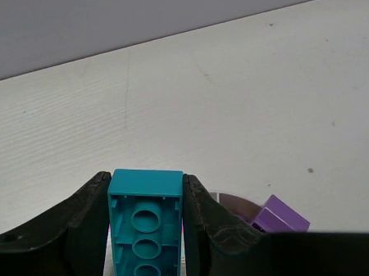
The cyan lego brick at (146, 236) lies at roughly 13.8 cm from the camera.
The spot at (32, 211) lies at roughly 28.8 cm from the camera.
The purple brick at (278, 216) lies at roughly 22.3 cm from the camera.
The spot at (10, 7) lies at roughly 26.5 cm from the camera.
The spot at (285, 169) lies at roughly 36.5 cm from the camera.
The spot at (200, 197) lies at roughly 11.2 cm from the camera.
